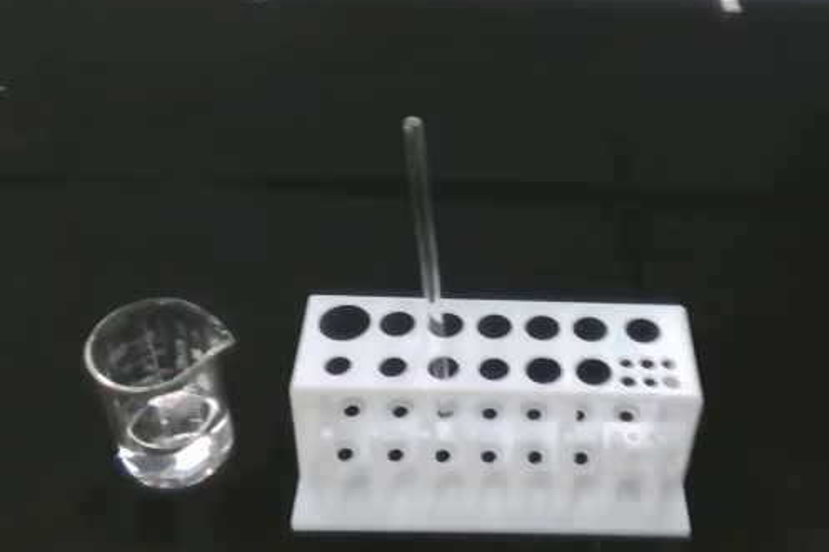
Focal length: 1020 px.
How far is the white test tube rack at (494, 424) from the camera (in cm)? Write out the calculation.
Real size ≈ 22.7 cm
Edges: (291, 383), (701, 390)
Apparent size = sqrt((701 - 291)^2 + (390 - 383)^2) = 410 px
Distance from the camera = focal length * real size / apparent size = 1020 * 22.7 / 410 = 56.5 cm
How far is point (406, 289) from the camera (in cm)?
74.0
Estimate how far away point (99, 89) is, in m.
0.902
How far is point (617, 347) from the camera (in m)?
0.597
